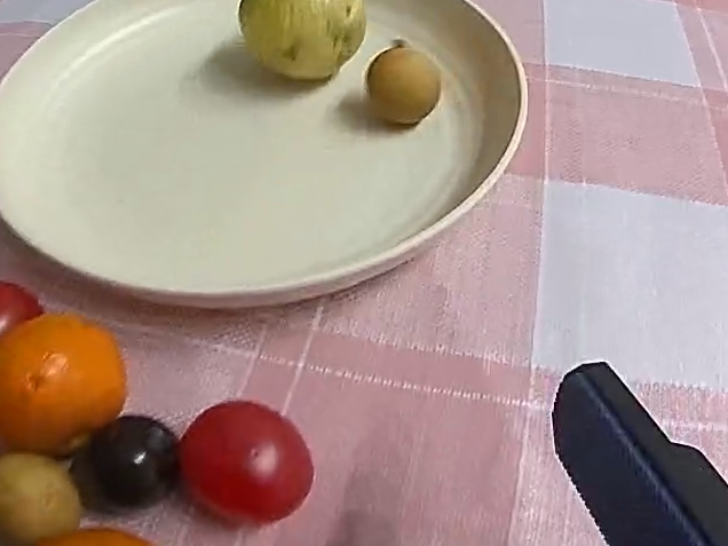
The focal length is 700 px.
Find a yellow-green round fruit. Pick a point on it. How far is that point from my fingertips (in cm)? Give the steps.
Where the fingertips would meet: at (268, 369), depth ≈ 12.9 cm
Yellow-green round fruit: at (302, 18), depth ≈ 22.8 cm
Ahead = object depth - fingertip depth = 22.8 - 12.9 = 9.9 cm
Right of the fingertips ≈ 1.2 cm
Down from the fingertips ≈ -8.9 cm
Straight-line distance = √(ahead² + right² + down²) = √(9.9² + 1.2² + (-8.9)²) = 13.4 cm
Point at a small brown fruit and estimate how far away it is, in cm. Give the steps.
Location: (402, 85)
Opposite edges: (384, 124), (420, 50)
Size in pixels = √((420 - 384)² + (124 - 50)²) = 82 px
True size ≈ 2.7 cm
Distance from the camera = focal length · true size / size in pixels = 700 · 2.7 / 82 = 23.0 cm
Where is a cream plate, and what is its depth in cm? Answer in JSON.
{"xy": [119, 234], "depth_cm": 19.8}
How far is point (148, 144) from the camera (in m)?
0.225
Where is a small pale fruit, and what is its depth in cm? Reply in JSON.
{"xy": [30, 499], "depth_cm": 12.8}
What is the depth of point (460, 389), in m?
0.153
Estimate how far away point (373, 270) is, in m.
0.164
